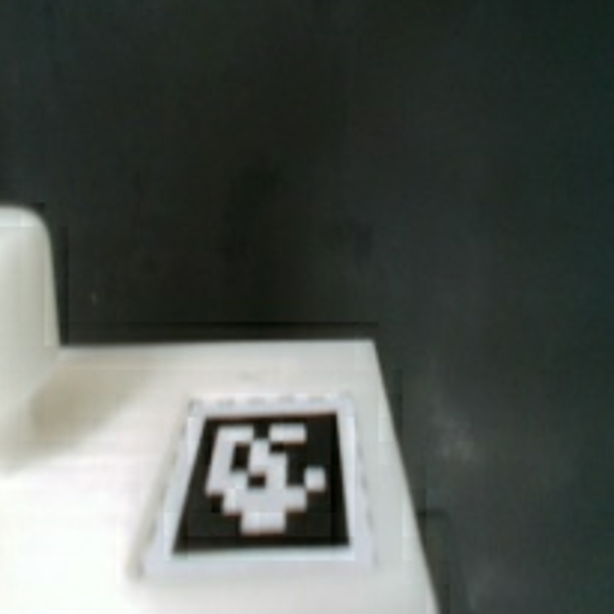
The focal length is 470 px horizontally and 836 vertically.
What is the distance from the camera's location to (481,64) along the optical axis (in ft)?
0.395

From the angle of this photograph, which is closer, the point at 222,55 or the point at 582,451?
the point at 222,55

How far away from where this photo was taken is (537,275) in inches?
5.16

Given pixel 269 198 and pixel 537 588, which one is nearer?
pixel 269 198

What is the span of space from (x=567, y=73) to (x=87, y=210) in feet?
0.419

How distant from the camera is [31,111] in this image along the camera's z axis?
0.402ft

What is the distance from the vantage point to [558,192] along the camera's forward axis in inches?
4.99

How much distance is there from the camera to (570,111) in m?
0.123

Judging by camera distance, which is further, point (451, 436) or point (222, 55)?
point (451, 436)

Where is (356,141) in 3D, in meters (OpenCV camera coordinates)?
(0.013, -0.025, 0.124)

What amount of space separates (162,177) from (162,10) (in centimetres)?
2.4

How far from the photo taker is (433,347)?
0.443 ft

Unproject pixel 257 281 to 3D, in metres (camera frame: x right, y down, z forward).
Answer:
(-0.014, -0.004, 0.131)

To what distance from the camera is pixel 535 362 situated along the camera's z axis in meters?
0.136

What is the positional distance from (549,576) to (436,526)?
0.038 m

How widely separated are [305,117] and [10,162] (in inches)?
3.07

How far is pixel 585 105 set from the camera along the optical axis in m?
0.122

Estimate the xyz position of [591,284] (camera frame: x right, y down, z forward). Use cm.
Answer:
(8.0, -0.4, 13.1)

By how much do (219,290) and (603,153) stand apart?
10.6 centimetres

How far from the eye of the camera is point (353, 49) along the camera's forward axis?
120 mm

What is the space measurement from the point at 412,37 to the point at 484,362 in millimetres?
56
